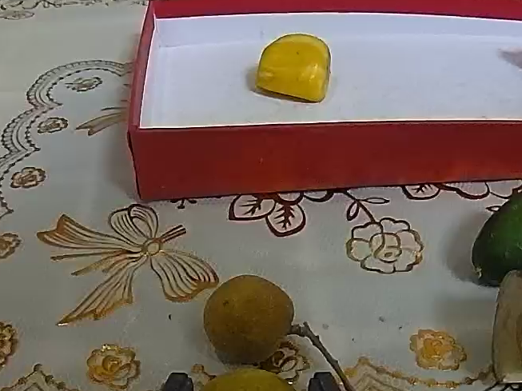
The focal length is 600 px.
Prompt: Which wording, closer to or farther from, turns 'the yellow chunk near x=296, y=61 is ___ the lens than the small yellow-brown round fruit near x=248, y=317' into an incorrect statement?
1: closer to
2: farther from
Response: 1

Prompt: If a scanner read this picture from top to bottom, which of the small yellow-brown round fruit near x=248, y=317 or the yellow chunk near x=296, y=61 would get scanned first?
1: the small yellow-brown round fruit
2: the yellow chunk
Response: 2

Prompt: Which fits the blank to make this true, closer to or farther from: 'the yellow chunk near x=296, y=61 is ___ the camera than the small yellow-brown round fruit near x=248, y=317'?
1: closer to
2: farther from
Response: 2

